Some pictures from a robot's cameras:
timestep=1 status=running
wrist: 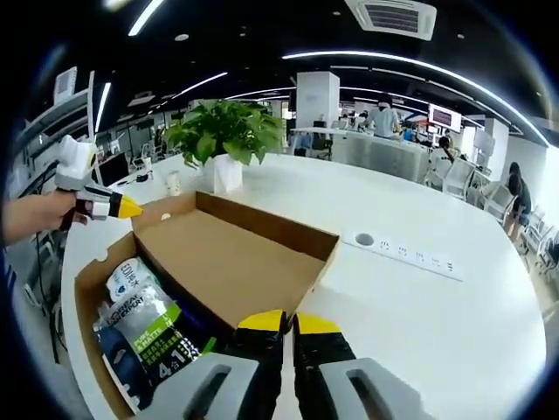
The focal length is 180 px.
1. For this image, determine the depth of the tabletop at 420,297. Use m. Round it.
Approximately 0.23 meters
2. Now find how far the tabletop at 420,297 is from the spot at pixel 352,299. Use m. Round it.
Approximately 0.12 meters
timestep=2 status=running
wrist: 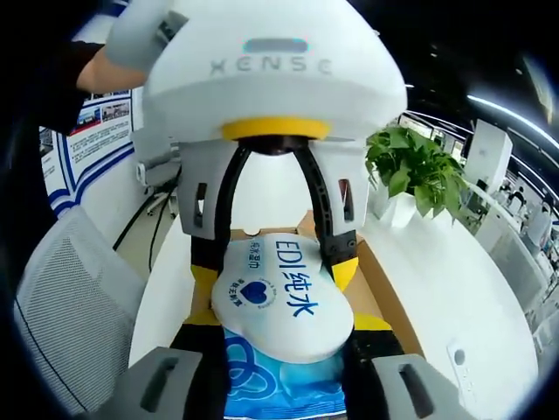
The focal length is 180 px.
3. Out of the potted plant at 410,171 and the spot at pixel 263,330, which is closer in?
The spot at pixel 263,330
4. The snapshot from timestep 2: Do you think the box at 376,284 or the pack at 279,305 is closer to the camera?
The pack
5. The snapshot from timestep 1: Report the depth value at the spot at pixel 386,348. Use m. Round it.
Approximately 0.17 meters
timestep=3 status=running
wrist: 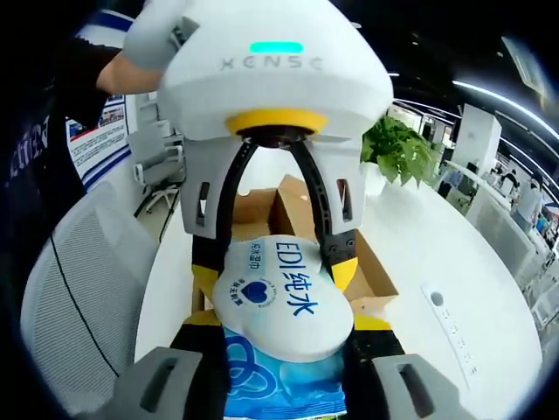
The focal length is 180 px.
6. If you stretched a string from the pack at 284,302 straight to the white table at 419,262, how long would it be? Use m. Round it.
Approximately 0.44 meters
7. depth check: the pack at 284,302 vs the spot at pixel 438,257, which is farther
The spot at pixel 438,257
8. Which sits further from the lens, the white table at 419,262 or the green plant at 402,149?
The green plant
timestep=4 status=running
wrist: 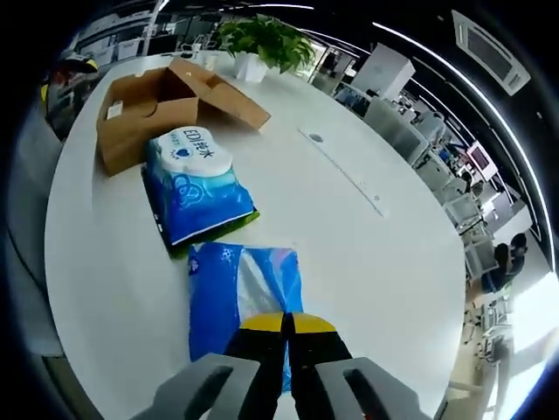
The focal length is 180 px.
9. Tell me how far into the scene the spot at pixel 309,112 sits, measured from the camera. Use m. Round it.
Approximately 0.54 meters
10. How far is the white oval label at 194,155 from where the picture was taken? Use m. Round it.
Approximately 0.15 meters
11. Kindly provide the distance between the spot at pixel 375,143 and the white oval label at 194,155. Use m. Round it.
Approximately 0.73 meters
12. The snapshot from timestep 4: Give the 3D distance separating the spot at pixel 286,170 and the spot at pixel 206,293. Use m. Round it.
Approximately 0.24 meters
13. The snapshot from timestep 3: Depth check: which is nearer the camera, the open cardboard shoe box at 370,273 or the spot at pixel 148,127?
The open cardboard shoe box at 370,273
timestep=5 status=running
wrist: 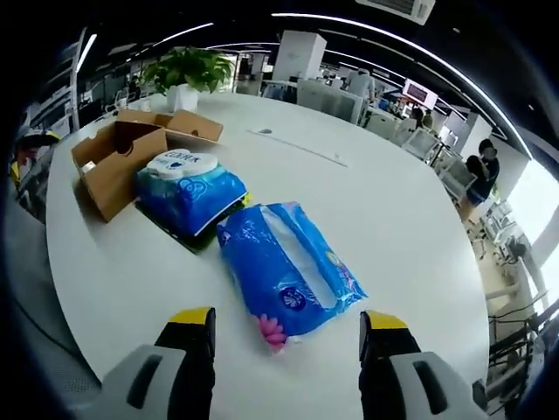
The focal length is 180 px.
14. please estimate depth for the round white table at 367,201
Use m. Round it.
Approximately 0.33 meters
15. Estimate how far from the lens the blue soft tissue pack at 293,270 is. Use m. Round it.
Approximately 0.13 meters
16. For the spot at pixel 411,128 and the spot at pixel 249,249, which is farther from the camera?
The spot at pixel 411,128
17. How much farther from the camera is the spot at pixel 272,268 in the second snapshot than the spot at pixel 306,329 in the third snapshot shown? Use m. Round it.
0.04 meters
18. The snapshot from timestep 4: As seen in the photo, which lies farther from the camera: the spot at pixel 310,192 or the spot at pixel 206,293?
The spot at pixel 310,192
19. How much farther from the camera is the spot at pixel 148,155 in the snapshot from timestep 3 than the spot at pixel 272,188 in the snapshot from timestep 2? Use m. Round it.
0.85 meters
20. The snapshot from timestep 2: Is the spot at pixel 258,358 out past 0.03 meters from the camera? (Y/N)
Y
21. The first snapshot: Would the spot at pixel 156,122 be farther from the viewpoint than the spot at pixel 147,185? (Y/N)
Y
